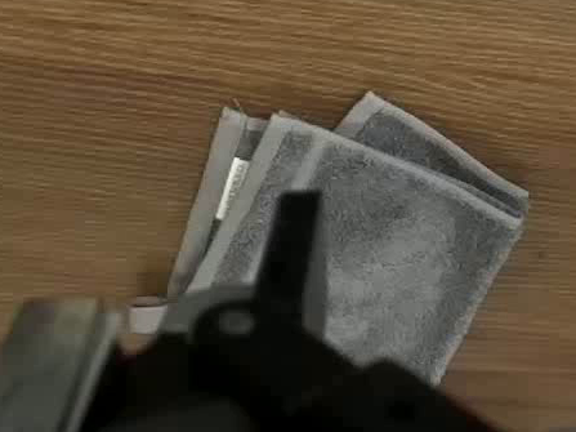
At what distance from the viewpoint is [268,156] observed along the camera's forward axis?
0.568m

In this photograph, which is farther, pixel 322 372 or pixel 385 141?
pixel 385 141

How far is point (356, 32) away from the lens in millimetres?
547

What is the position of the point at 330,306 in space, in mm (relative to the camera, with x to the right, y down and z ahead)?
(28, 56, 603)

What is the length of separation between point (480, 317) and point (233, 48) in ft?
0.768

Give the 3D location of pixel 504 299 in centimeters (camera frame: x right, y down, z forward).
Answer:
(14.0, 5.5, 60.8)

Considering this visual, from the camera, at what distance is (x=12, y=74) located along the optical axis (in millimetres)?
559

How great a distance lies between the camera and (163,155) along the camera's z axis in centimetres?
57.7

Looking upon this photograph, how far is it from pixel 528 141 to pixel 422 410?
0.500 m

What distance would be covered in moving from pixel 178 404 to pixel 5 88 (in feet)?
1.572

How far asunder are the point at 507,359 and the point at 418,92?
192 mm

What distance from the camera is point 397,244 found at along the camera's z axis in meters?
0.586

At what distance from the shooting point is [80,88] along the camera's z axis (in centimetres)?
56.2

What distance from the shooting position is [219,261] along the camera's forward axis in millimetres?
594

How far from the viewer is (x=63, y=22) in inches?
21.57

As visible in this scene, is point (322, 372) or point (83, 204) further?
point (83, 204)

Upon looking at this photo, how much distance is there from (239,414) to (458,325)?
51.2cm

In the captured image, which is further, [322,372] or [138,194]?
[138,194]

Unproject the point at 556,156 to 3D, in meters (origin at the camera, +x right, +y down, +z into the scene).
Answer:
(0.166, -0.036, 0.572)

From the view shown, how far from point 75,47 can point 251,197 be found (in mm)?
133

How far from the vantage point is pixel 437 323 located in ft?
1.994
